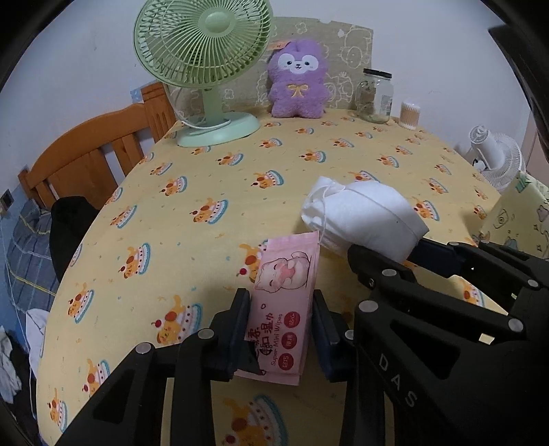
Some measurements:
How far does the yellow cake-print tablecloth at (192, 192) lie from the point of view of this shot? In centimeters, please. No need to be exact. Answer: About 23 cm.
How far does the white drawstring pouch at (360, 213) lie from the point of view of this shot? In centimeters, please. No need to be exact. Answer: About 12 cm.
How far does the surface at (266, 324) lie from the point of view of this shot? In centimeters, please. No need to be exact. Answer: About 10 cm.
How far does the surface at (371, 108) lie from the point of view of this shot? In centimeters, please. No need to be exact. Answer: About 40 cm.
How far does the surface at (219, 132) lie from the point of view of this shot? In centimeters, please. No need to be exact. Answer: About 33 cm.
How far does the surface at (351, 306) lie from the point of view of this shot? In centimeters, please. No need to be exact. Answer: About 13 cm.
